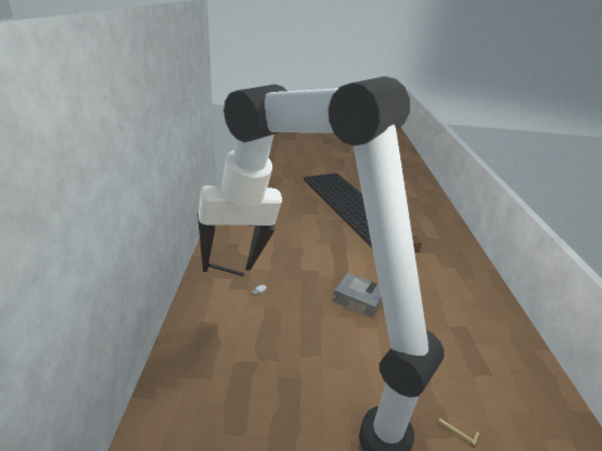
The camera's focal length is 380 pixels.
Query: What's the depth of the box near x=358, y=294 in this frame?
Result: ~78 centimeters
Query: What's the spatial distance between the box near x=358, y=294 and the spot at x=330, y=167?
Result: ~72 centimeters
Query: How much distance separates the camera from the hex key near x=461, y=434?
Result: ~56 centimeters
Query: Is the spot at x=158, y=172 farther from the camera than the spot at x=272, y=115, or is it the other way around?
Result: the spot at x=158, y=172
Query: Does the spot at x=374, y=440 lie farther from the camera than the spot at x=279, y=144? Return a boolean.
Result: false
